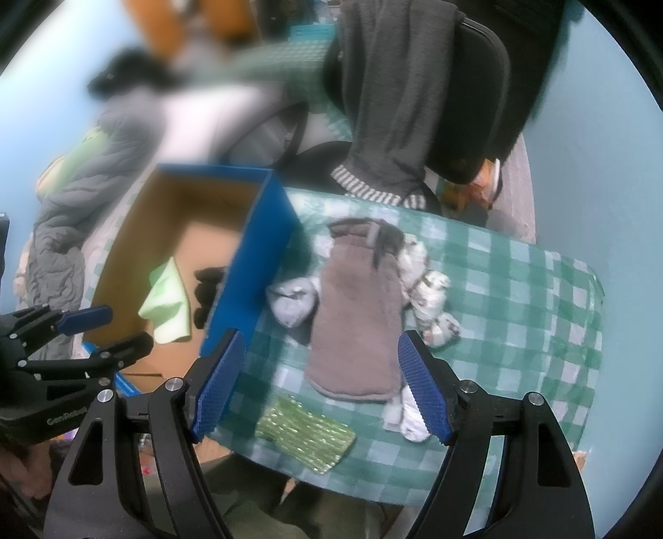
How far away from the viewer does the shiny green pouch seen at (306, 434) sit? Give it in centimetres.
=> roughly 25.6 centimeters
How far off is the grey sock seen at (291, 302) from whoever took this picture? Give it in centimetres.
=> roughly 28.5 centimeters
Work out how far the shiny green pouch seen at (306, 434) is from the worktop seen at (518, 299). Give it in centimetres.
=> roughly 32.2 centimeters
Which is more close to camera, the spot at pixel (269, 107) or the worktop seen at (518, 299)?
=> the worktop seen at (518, 299)
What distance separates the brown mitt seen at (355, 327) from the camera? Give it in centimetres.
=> roughly 27.6 centimeters
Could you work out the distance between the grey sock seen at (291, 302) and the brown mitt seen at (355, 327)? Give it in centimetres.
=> roughly 7.7 centimeters
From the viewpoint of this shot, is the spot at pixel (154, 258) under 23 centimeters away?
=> no
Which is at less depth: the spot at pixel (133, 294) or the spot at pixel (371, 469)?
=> the spot at pixel (371, 469)
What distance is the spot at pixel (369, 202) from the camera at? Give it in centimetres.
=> roughly 35.6 centimeters
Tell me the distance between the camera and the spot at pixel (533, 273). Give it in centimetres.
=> roughly 28.8 centimeters
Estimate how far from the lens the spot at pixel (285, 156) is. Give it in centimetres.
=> roughly 70.2 centimeters
